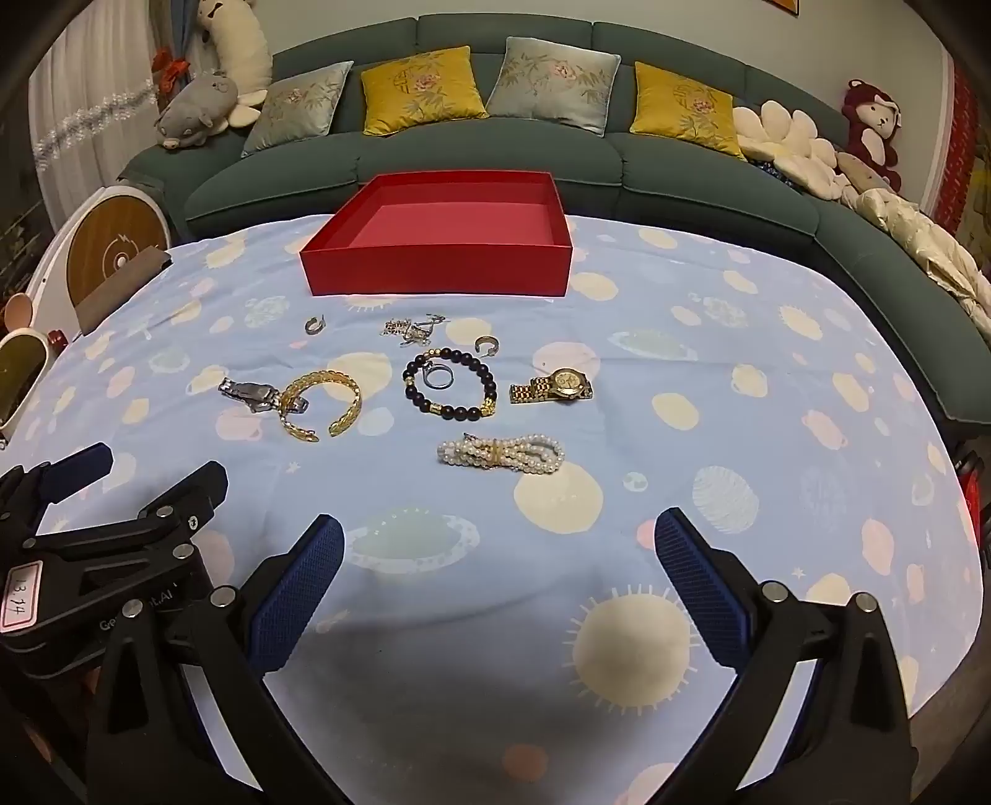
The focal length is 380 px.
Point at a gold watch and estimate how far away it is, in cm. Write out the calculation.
Location: (565, 384)
Edges: (510, 386), (589, 383)
Size in pixels = √((589 - 510)² + (386 - 383)²) = 79 px
Actual size ≈ 5.2 cm
Distance from the camera = focal length · actual size / size in pixels = 380 · 5.2 / 79 = 25.0 cm
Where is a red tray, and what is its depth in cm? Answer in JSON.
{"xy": [428, 230], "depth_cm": 41.6}
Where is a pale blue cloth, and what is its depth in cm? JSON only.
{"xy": [452, 666], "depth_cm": 14.1}
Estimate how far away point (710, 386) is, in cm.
25.6
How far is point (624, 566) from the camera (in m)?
0.173
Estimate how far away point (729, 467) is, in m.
0.210
